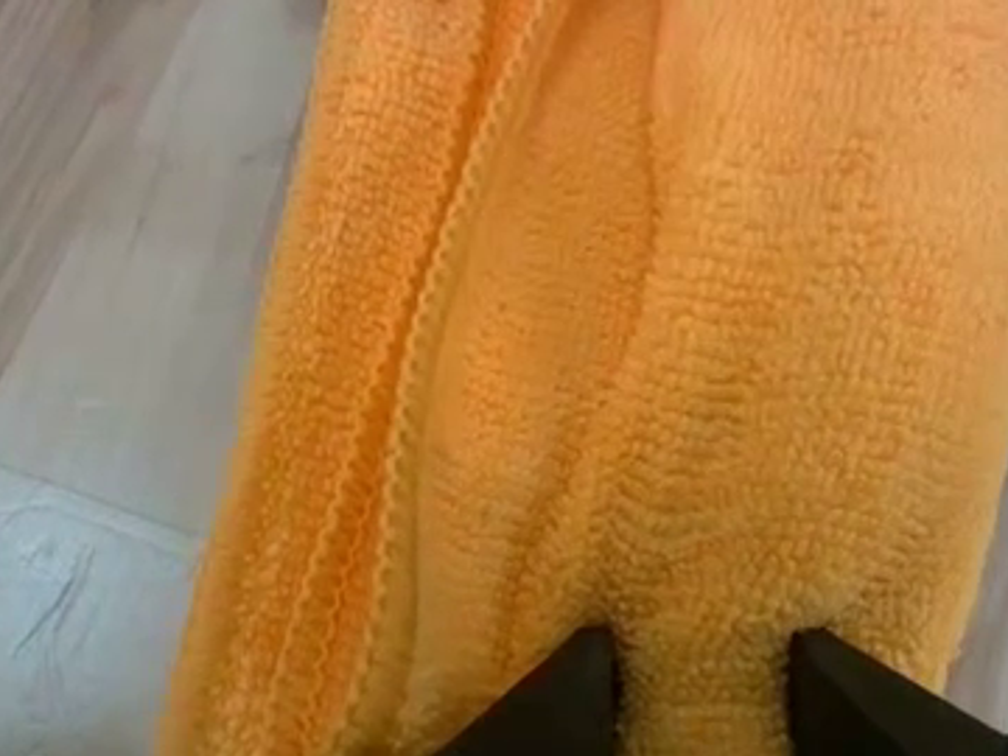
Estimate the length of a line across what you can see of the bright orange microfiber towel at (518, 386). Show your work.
True size ≈ 8.5 cm
Edge pixels: (262, 327), (995, 498)
Size in the image = √((995 − 262)² + (498 − 327)²) = 753 px
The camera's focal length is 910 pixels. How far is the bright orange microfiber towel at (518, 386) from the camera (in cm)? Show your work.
Distance = focal length × true size ÷ size in the image = 910 × 8.5 ÷ 753 = 10.3 cm
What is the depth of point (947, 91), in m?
0.11
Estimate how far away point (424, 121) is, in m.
0.11
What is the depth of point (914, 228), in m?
0.10
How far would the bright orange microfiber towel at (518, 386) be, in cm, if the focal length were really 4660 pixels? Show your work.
Distance = focal length × true size ÷ size in the image = 4660 × 8.5 ÷ 753 = 52.6 cm
